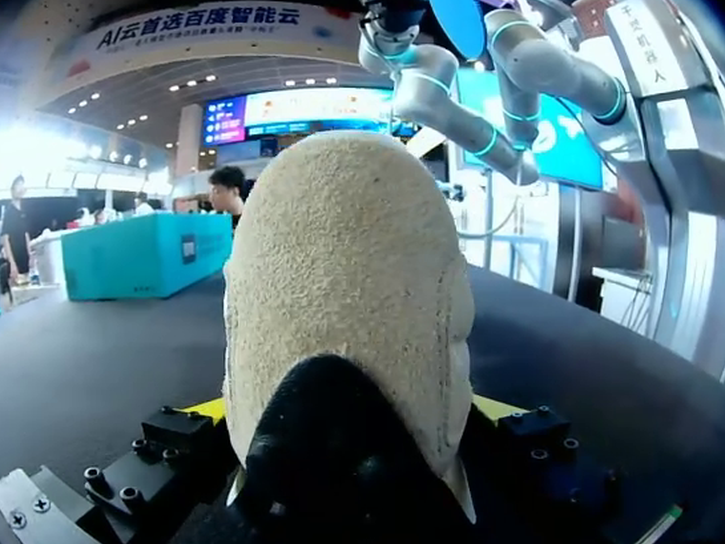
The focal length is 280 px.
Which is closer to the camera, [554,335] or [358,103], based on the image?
[554,335]

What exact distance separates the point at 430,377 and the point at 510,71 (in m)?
0.511

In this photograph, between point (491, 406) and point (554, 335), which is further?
point (554, 335)

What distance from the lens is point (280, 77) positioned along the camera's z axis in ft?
20.570

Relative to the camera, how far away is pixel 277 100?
261.51 inches

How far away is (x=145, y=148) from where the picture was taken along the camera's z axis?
5.211 metres

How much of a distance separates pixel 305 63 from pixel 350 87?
4.894 feet

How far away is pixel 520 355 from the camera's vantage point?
0.207m

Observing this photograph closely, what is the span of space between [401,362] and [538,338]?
24.9cm

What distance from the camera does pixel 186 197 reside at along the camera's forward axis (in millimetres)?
5745

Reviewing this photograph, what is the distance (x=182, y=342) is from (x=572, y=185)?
2.038m

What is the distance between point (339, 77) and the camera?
21.639 ft

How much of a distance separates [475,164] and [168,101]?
799.8 centimetres

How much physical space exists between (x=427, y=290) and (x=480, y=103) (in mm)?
1769

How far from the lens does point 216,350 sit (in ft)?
0.720

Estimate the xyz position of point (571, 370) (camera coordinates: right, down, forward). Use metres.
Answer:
(0.170, 0.076, 0.172)

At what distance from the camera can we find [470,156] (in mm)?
1395

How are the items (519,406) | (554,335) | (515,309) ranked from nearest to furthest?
(519,406) < (554,335) < (515,309)

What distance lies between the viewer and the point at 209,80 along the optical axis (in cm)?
537.7

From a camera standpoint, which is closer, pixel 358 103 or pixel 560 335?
pixel 560 335

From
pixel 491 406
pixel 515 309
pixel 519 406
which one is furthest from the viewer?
pixel 515 309

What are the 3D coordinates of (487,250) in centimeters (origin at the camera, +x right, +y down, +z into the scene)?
(74.5, -13.4, 156.4)

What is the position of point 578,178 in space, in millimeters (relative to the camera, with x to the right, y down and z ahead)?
(1367, -618, 1334)
